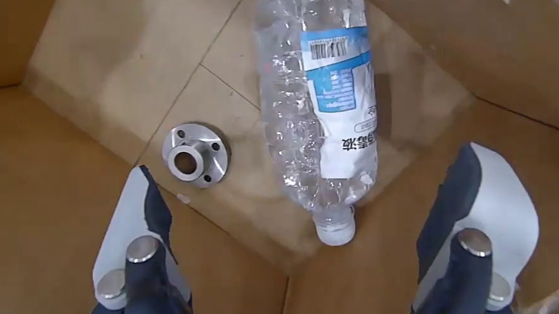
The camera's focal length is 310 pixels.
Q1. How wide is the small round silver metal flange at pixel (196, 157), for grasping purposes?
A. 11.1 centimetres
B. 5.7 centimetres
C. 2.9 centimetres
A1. B

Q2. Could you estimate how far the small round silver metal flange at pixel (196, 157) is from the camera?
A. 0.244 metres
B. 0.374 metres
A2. A

